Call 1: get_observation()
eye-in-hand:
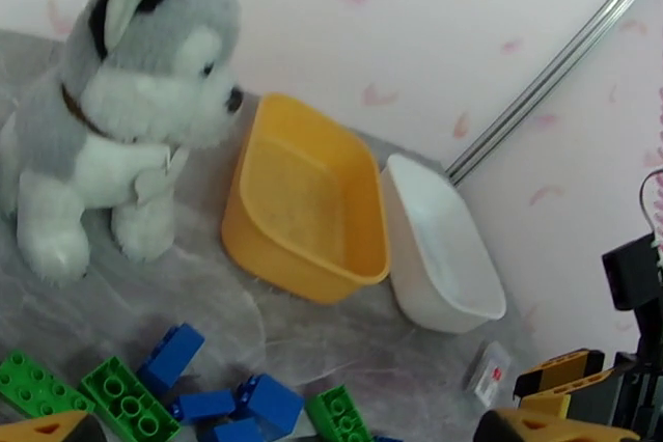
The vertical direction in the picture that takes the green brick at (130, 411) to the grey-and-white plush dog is up.
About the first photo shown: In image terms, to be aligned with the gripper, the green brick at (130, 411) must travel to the right.
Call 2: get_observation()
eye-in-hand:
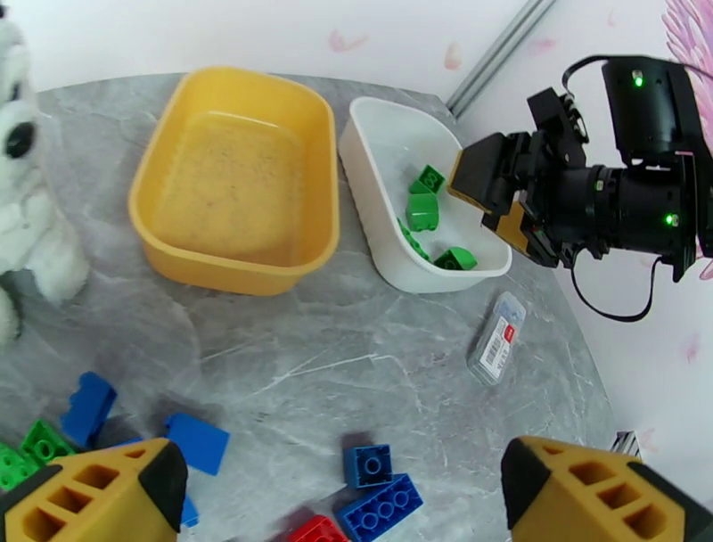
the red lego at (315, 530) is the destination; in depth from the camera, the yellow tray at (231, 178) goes closer
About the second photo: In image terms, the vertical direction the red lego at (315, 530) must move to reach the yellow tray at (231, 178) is up.
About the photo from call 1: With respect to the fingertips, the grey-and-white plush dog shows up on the left side of the frame.
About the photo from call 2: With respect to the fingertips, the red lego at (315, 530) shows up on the left side of the frame.
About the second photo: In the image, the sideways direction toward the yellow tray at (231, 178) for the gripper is left.
